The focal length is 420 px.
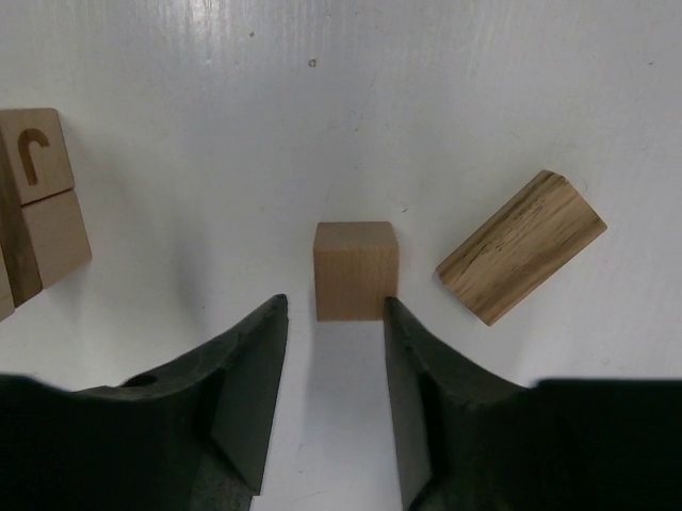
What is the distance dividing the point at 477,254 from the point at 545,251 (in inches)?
1.02

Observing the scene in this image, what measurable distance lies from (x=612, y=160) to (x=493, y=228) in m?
0.05

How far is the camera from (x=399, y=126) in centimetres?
15.7

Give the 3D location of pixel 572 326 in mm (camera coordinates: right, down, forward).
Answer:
(101, 33, 189)

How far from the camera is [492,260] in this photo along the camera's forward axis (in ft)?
0.53

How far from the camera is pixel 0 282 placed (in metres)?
0.13

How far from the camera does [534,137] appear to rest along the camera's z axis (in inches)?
6.24

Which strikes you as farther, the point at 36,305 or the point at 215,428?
the point at 36,305

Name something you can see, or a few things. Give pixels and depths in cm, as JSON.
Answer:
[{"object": "desk", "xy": [480, 106], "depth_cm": 15.4}, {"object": "tower", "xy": [32, 203], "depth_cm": 14.0}, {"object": "loose cube", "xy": [357, 269], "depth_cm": 14.8}]

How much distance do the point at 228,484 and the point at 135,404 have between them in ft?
0.14

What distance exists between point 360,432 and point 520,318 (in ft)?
0.32

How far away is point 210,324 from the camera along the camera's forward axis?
187 mm

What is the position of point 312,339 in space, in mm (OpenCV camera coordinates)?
(-17, 39, 190)

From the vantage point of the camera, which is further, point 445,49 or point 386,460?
point 386,460

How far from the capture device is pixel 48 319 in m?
0.18

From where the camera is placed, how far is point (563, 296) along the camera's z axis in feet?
0.60

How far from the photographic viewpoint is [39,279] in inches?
5.68

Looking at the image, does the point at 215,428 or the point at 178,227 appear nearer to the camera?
the point at 215,428
